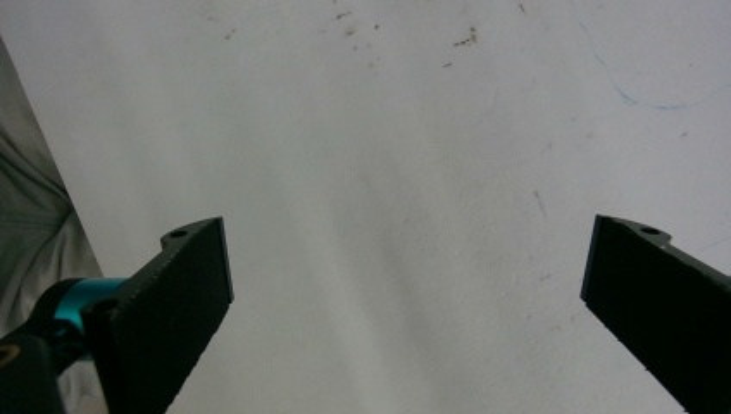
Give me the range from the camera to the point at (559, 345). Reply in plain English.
Maybe 7.9in.
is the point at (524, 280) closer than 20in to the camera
Yes.
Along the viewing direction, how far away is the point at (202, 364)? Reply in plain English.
About 8.2in.
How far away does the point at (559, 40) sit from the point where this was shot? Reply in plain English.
Close to 8.0in.
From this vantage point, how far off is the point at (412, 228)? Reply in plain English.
Roughly 8.1in.
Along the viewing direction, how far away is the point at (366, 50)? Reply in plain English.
Approximately 8.1in.
